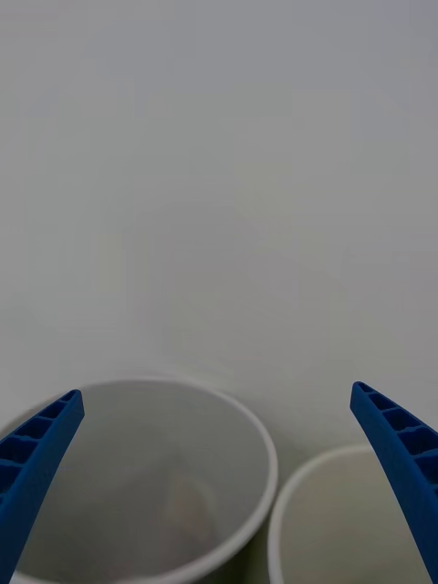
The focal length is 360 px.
the light green bin near (297, 488) distance from viewpoint ... 227 millimetres
depth at the gray bin near (259, 446) ... 272 millimetres
pixel (396, 161) depth estimate ... 245 millimetres
measured depth of pixel (316, 288) ... 280 millimetres
distance from camera to pixel (203, 208) ... 303 millimetres
viewer distance to pixel (188, 100) ... 289 millimetres
pixel (61, 99) depth from viewpoint ... 330 millimetres
pixel (107, 414) camera distance ... 323 millimetres
